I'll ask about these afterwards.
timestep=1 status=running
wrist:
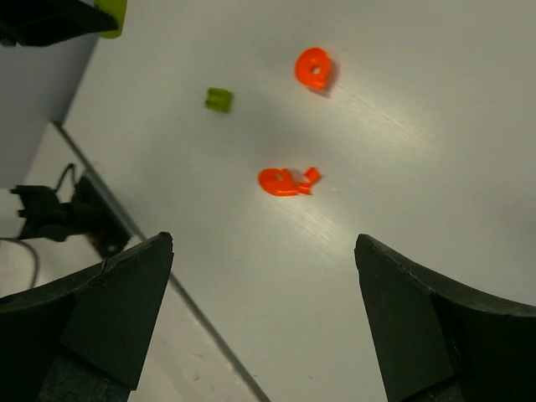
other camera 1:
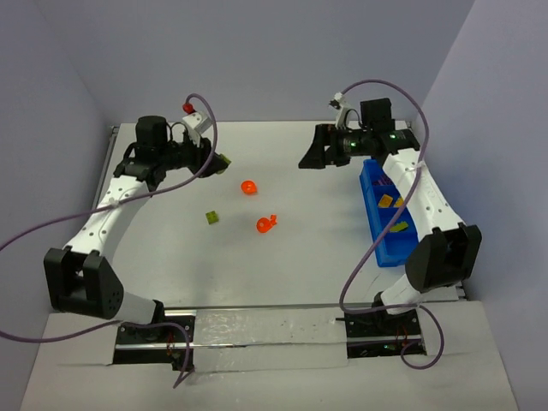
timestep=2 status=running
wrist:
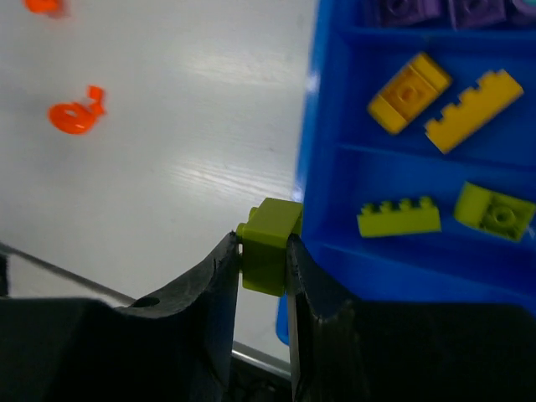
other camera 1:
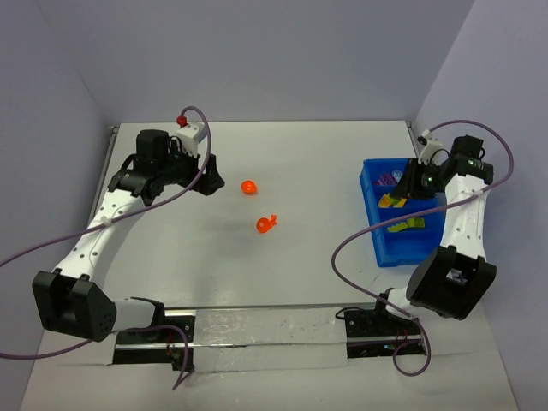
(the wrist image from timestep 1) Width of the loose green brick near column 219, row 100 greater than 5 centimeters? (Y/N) N
